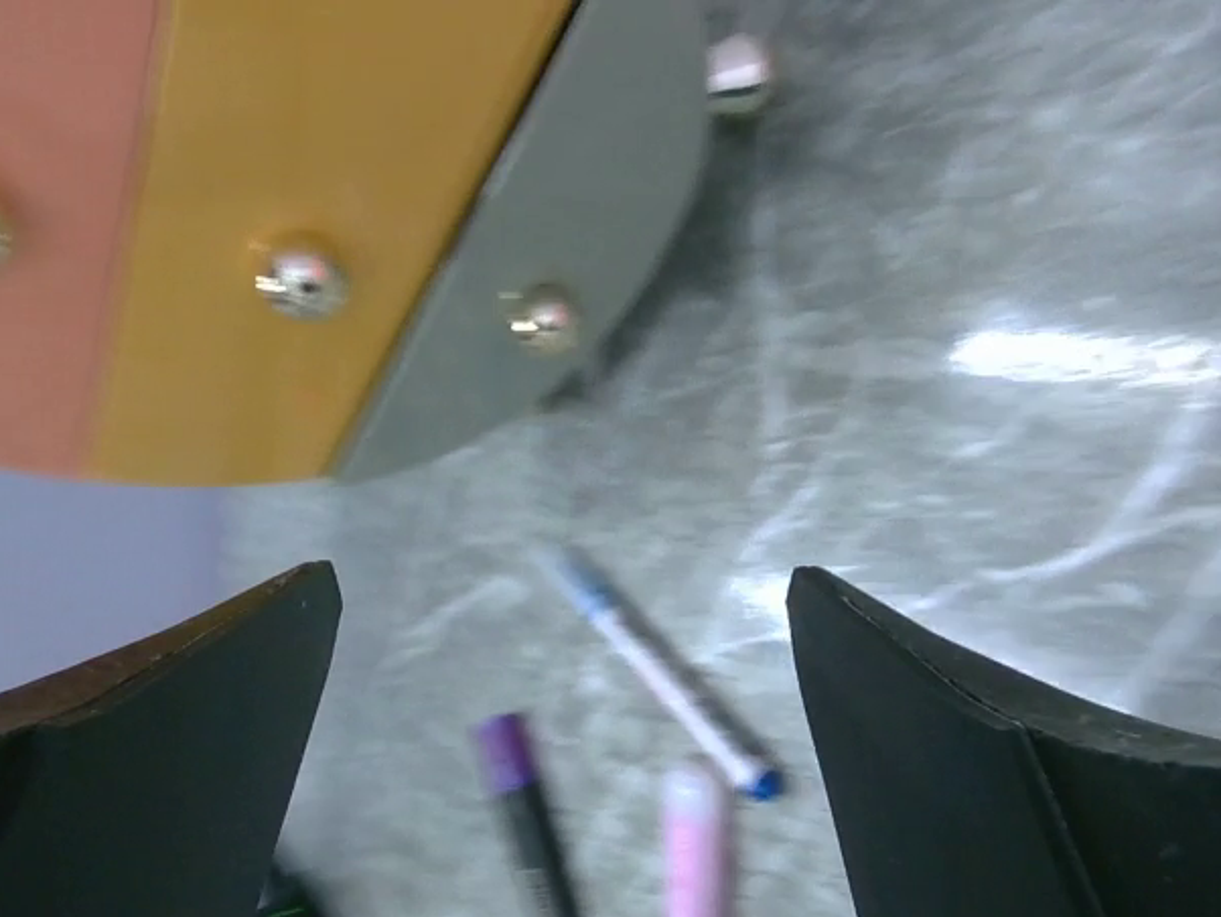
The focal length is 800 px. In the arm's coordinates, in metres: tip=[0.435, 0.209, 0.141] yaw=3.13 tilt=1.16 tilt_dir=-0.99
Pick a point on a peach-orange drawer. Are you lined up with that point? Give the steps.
Peach-orange drawer: at (27, 203)
Going straight down, the gripper lands at: (913, 545)
Error right in the image ~ -0.092 m
Error up in the image ~ 0.080 m
Image right, in the arm's axes = (cos(yaw), sin(yaw)) = (cos(3.13), sin(3.13)) = (-1.000, 0.012)
Image up, in the arm's axes = (-sin(yaw), cos(yaw)) = (-0.012, -1.000)
Move = error right * image right + error up * image up = -0.092 * (-1.000, 0.012) + 0.080 * (-0.012, -1.000) = (0.091, -0.081) m
Goal = tip + move = (0.435, 0.209) + (0.091, -0.081) = (0.526, 0.128) m
Length of the move = sqrt(0.091**2 + (-0.081)**2) = 0.122 m
Lined up (within 0.02 m)? 0.122 >= 0.02, so no
